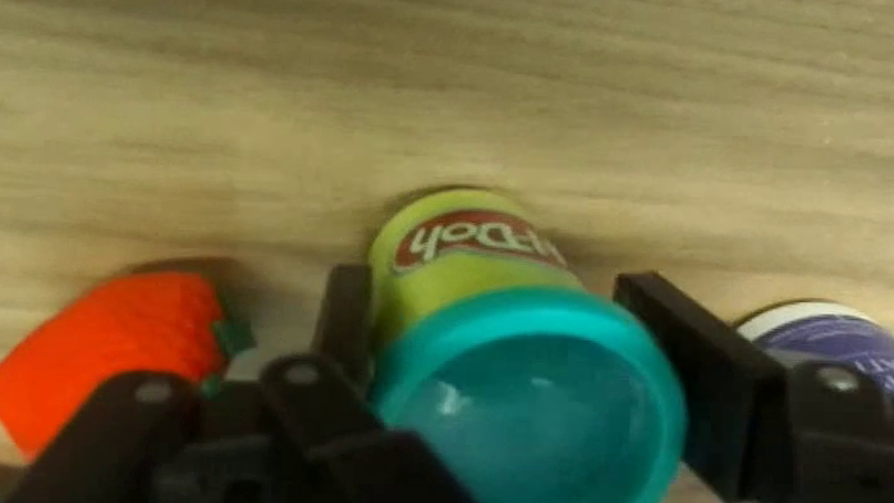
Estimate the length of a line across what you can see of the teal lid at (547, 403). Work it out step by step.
Physical size ≈ 4.6 cm
Edges: (441, 311), (660, 501)
Size in the image = √((660 - 441)² + (501 - 311)²) = 290 px
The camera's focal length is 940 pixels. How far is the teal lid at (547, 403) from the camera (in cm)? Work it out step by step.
Distance from the camera = focal length · physical size / size in the image = 940 · 4.6 / 290 = 14.9 cm
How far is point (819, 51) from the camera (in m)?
0.183
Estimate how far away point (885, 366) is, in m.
0.185
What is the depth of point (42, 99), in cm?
17.5
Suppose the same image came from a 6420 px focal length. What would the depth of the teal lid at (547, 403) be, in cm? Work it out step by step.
Distance from the camera = focal length · physical size / size in the image = 6420 · 4.6 / 290 = 101.8 cm
